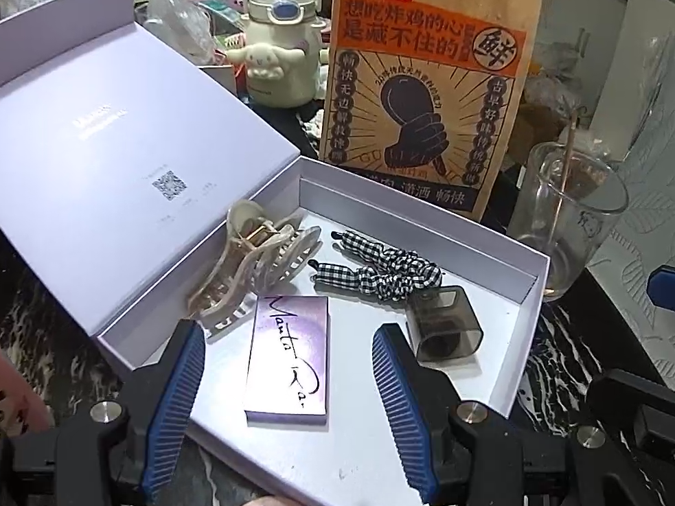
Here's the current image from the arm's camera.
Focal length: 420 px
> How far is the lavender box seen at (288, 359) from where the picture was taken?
Around 10.2in.
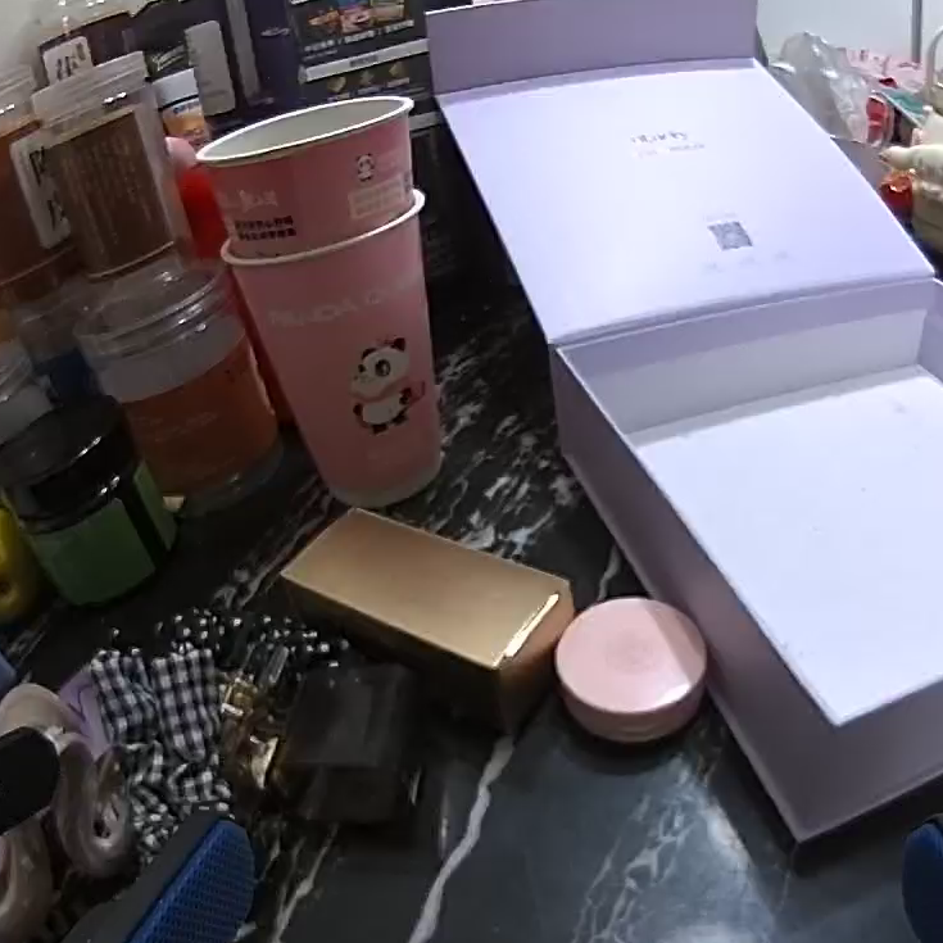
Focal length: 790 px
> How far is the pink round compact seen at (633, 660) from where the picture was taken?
Around 10.2in.
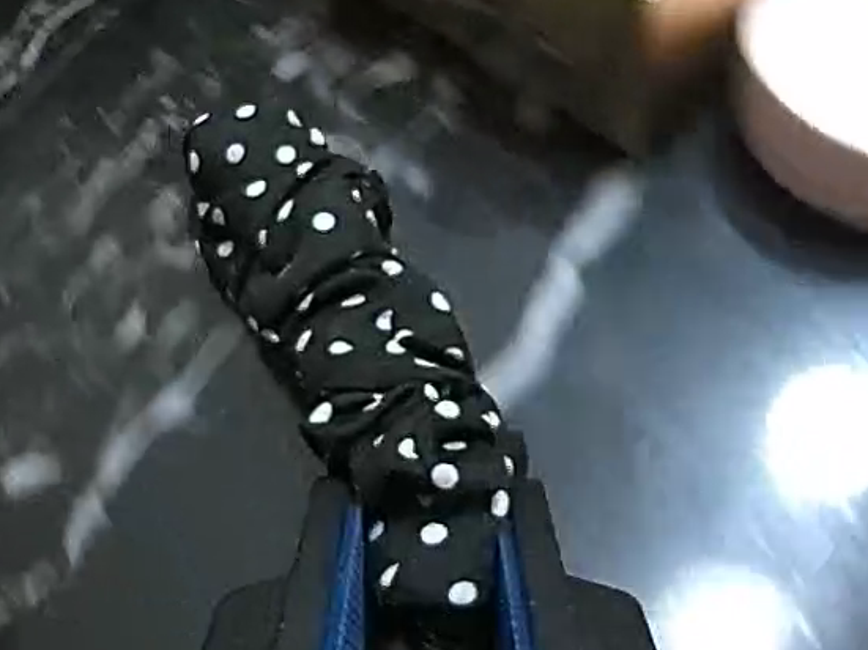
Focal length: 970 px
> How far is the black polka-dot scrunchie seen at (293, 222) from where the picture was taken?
Around 5.9in.
